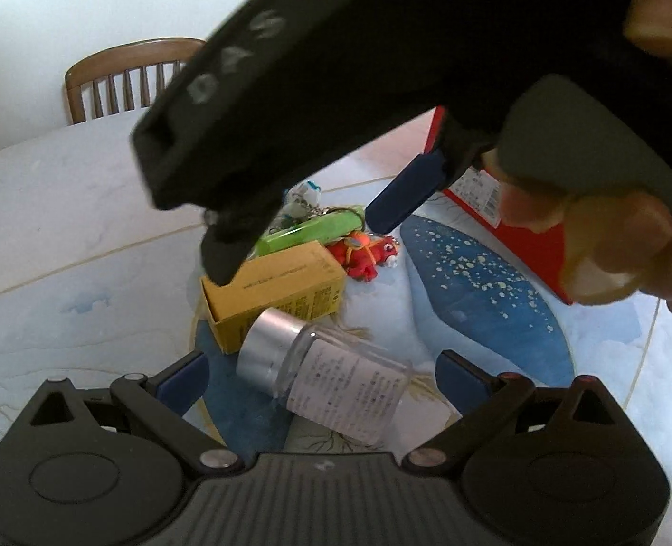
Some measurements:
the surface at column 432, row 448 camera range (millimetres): 63
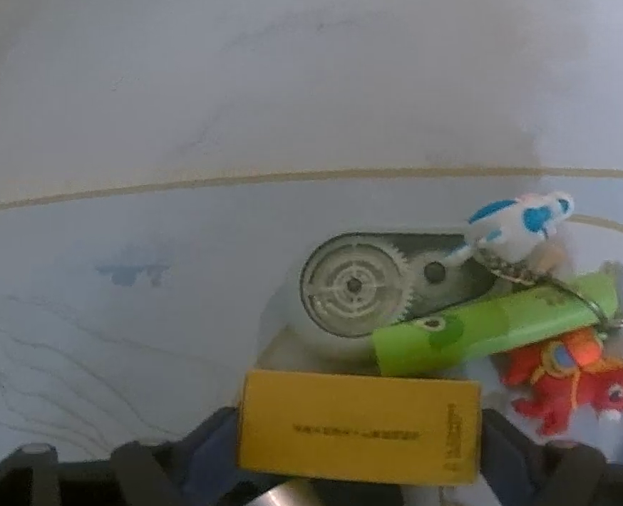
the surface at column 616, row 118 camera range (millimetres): 204
